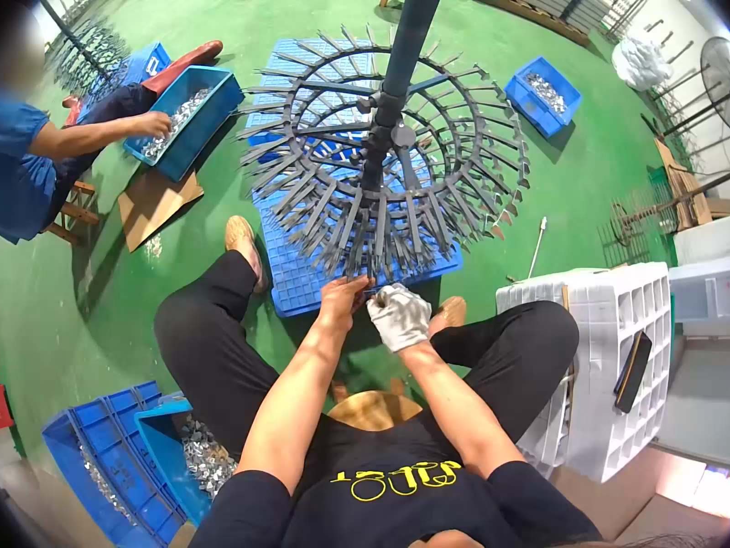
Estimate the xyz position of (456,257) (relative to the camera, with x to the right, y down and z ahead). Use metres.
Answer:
(0.220, -0.041, 0.657)

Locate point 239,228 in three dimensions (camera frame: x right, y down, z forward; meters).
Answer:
(-0.363, -0.131, 0.749)

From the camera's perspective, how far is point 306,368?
0.375m

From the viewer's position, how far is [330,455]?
345 mm

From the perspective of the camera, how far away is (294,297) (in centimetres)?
62.6

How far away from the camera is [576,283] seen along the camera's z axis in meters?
0.475

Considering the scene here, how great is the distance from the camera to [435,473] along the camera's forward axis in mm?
229

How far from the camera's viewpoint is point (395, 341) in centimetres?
45.1

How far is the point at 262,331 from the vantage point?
74.8 centimetres

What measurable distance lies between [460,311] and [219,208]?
0.806m

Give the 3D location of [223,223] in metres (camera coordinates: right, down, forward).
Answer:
(-0.435, -0.154, 0.775)

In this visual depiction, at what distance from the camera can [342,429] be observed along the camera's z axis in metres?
0.406

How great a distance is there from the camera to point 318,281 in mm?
635
